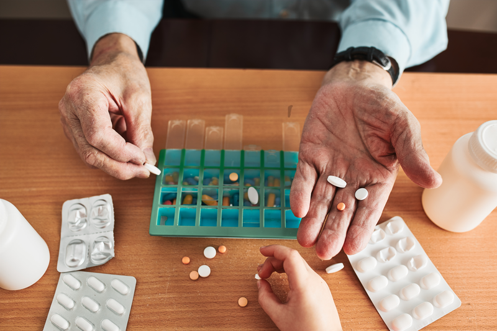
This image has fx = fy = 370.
How far apart are the blister pack near 86,233 and the pill organizer near 224,195 in real space, point to point?
14.0 cm
In this image, which is closer: the white blister pack near 402,278 or the black wristwatch near 369,58?
The white blister pack
Tell me how far into the scene the pill organizer near 224,195 sits, measured from the camera.
38.3 cm
What is the distance between the camera and pixel 91,279?
33.5 cm
Is it the case that pixel 366,277 is closer to the camera than pixel 87,171? True or false?
True
Compute the depth of the blister pack near 86,233 in camera coordinates.
35.9 cm
